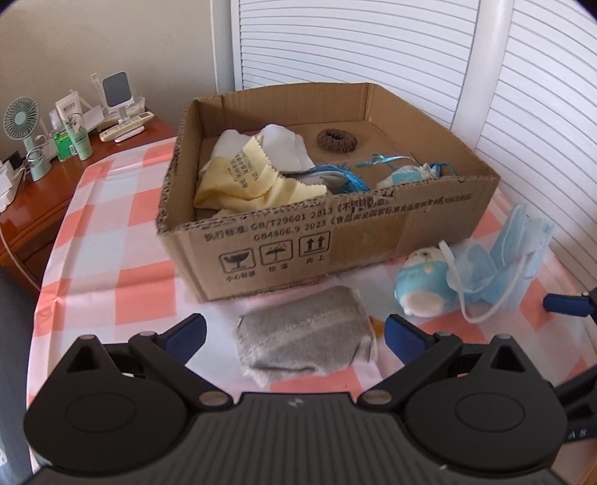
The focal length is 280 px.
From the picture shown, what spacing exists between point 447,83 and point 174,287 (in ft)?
1.64

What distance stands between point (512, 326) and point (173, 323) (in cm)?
27.3

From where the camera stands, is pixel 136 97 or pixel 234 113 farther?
pixel 136 97

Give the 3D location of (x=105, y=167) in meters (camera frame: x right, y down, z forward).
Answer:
(-0.277, -0.119, 0.323)

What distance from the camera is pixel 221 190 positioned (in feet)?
0.71

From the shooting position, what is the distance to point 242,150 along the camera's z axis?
0.25 meters

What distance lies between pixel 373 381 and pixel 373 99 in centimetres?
35.6

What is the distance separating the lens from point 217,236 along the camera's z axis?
0.15 m

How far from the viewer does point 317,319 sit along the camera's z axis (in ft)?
0.56

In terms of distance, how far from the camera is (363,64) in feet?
1.54

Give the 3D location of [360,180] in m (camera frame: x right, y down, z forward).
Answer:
(0.052, -0.056, 0.216)

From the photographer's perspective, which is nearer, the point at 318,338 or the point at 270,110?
the point at 318,338

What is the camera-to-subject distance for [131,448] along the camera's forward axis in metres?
0.04

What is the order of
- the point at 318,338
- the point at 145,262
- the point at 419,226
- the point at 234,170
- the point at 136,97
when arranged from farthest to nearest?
the point at 136,97, the point at 234,170, the point at 145,262, the point at 419,226, the point at 318,338

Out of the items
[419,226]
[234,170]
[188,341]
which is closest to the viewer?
[188,341]

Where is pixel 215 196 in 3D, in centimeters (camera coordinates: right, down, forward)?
(-6.6, -4.3, 22.0)

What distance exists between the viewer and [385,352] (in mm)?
172

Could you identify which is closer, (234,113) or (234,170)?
(234,170)

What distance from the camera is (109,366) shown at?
6.3 centimetres

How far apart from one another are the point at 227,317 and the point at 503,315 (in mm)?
226

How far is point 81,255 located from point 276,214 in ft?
0.72

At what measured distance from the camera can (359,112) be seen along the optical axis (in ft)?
1.20
